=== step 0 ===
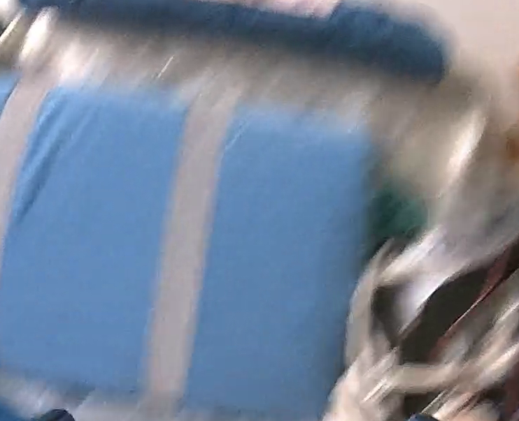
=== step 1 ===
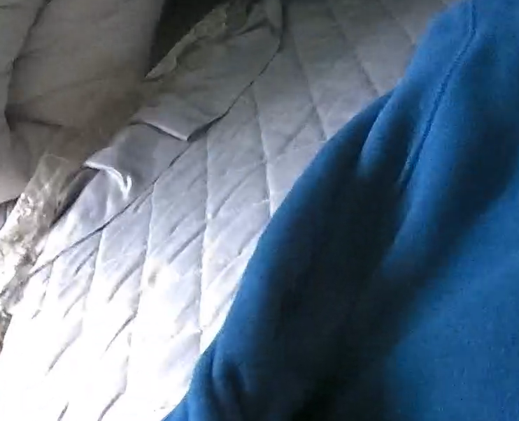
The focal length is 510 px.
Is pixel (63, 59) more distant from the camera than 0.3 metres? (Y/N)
Y
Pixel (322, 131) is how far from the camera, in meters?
about 0.340 metres
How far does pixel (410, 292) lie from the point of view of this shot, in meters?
about 0.146 metres
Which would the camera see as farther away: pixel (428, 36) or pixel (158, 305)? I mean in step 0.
pixel (428, 36)
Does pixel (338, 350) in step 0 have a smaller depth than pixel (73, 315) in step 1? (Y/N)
N
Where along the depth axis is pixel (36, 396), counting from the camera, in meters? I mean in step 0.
about 0.481 metres
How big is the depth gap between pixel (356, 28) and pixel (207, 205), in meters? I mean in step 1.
about 0.086 metres
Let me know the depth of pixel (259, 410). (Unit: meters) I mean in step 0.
about 0.510 metres
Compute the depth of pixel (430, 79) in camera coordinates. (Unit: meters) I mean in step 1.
about 0.186 metres
